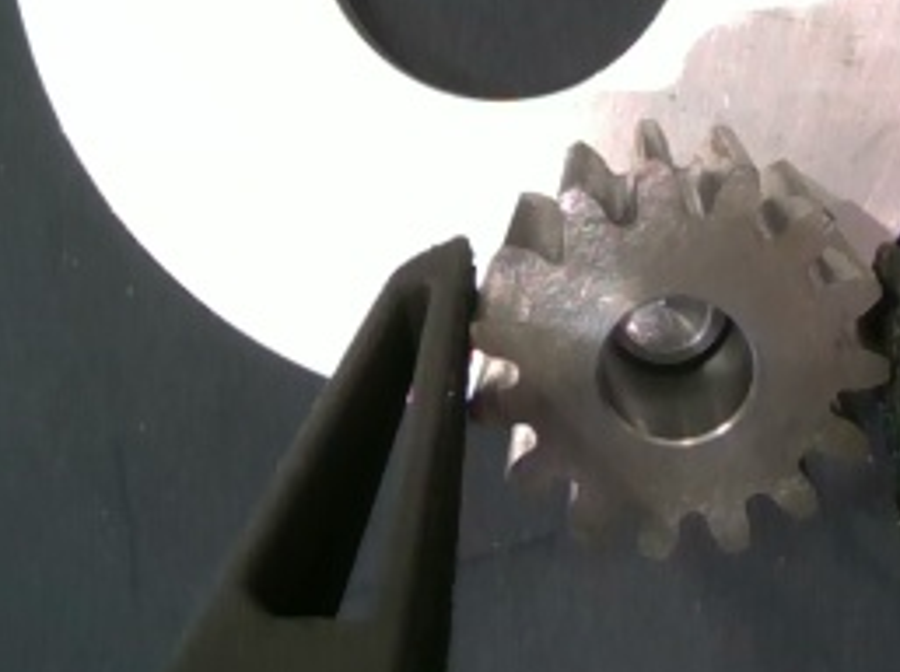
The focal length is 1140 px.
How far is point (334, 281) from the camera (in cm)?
16.1
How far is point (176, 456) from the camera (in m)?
0.173
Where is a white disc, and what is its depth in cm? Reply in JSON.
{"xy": [281, 162], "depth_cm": 15.8}
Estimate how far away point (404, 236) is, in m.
0.159
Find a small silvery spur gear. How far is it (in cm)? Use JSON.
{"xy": [681, 288], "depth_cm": 10.9}
